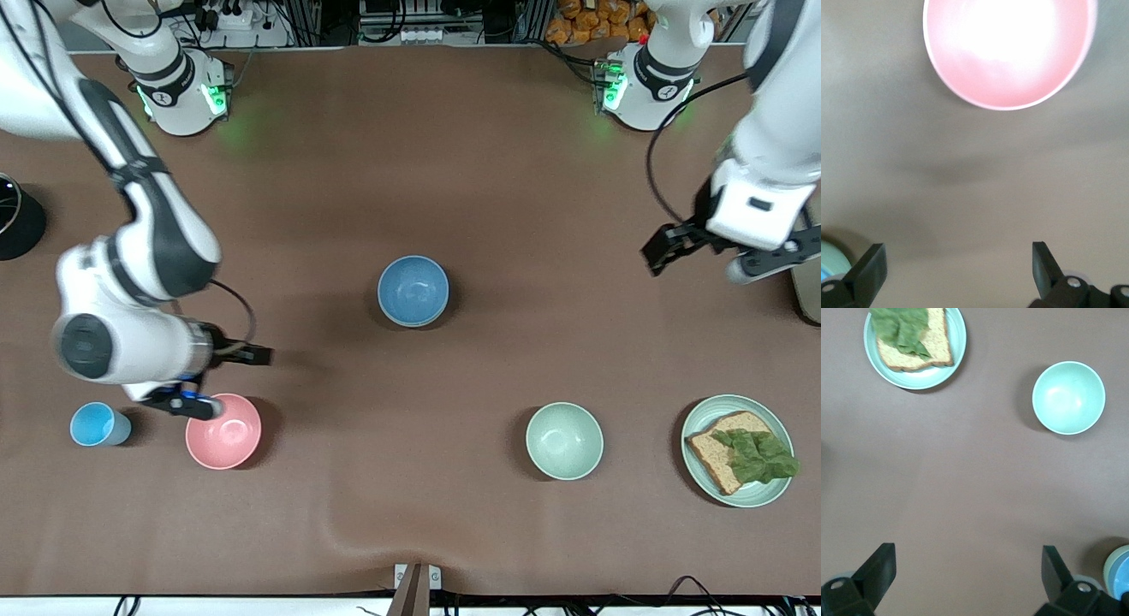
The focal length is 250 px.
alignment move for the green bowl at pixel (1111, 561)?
I'd say 26.2 cm right and 15.8 cm down.

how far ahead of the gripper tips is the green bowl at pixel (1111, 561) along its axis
I'd say 31.3 cm.

